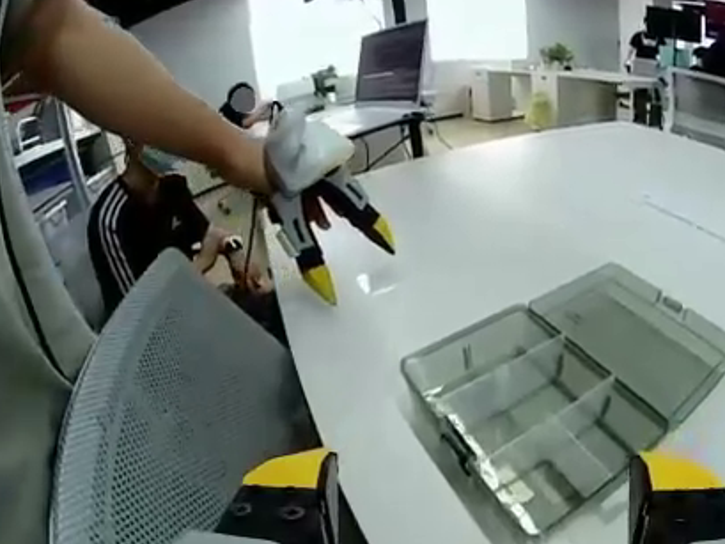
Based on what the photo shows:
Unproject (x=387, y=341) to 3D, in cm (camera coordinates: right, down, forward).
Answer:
(2.3, 6.8, 36.4)

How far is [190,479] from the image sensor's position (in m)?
0.203

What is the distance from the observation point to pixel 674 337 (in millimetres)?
236

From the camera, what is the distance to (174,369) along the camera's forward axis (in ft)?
0.838

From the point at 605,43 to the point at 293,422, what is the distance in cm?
662.4

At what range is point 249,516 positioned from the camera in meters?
0.076

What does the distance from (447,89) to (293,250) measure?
4848 millimetres

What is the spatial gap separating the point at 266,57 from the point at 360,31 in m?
1.119

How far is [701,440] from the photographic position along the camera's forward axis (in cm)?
16.8

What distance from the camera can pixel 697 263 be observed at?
1.068ft

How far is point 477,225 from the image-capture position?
1.715 ft

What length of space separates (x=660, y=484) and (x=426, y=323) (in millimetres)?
310

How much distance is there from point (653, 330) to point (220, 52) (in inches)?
183.80

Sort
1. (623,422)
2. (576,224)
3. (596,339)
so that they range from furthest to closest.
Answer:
(576,224), (596,339), (623,422)

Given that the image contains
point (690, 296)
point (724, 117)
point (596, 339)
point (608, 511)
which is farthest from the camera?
point (724, 117)

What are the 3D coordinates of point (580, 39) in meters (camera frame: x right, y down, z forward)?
(2.985, -3.657, 4.173)

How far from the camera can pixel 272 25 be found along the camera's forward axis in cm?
357.2

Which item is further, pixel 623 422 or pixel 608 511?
pixel 623 422

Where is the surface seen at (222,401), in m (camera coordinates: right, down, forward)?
(-0.120, 0.100, 0.279)

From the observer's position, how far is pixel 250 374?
329 millimetres

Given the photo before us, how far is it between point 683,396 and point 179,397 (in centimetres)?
36.5

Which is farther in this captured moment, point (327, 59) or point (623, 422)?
point (327, 59)

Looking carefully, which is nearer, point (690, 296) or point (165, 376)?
point (165, 376)
